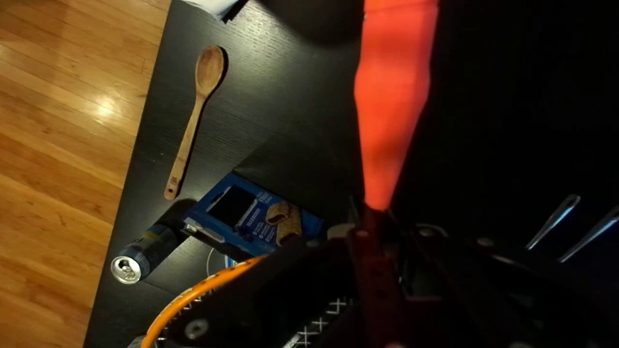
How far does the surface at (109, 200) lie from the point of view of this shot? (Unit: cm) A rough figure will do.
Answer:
Roughly 155 centimeters.
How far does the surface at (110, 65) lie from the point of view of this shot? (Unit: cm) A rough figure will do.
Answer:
Roughly 136 centimeters from the viewpoint.
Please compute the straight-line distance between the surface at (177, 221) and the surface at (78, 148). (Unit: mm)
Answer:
Straight line: 1090 millimeters.
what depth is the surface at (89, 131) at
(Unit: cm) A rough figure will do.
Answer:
Looks like 146 centimeters.
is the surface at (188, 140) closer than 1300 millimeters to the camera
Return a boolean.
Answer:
true
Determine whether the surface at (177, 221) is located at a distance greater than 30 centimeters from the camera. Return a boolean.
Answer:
true
